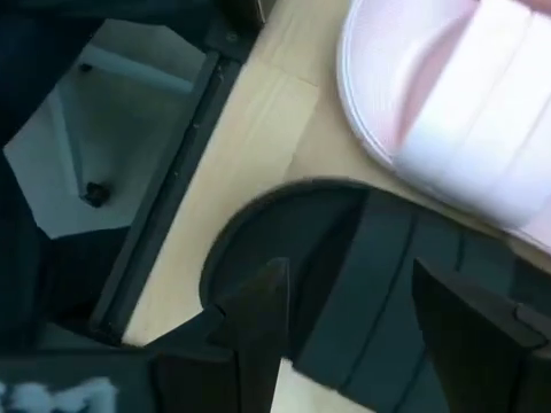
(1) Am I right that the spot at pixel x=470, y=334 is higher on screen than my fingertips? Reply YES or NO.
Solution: NO.
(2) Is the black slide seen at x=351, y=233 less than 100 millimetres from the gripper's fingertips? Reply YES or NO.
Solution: YES.
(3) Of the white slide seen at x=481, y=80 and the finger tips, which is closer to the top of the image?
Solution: The white slide seen at x=481, y=80.
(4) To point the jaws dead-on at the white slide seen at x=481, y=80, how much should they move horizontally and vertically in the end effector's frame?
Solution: Right by 63 millimetres, up by 51 millimetres.
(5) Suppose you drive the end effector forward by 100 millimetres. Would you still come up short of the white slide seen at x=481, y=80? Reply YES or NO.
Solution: NO.
